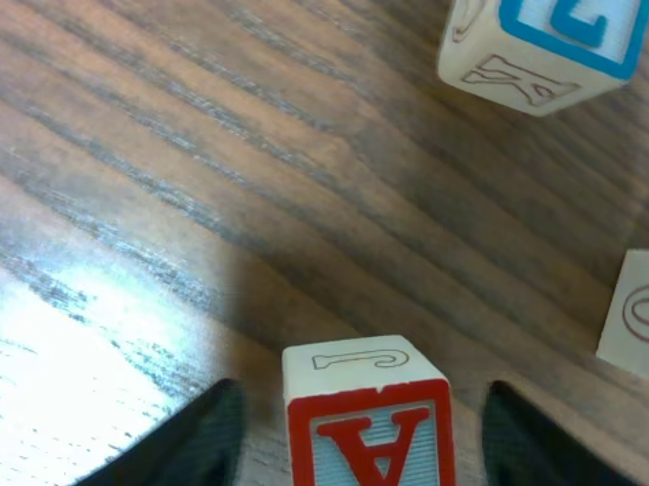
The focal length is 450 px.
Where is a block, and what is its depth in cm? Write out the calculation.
Location: (369, 418)
Opposite edges: (287, 420), (449, 411)
Size in pixels = √((449 − 287)² + (420 − 411)²) = 162 px
Physical size ≈ 2.9 cm
Depth = focal length × physical size / size in pixels = 450 × 2.9 / 162 = 8.1 cm
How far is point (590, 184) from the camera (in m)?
0.117
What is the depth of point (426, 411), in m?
0.078
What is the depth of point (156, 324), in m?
0.099
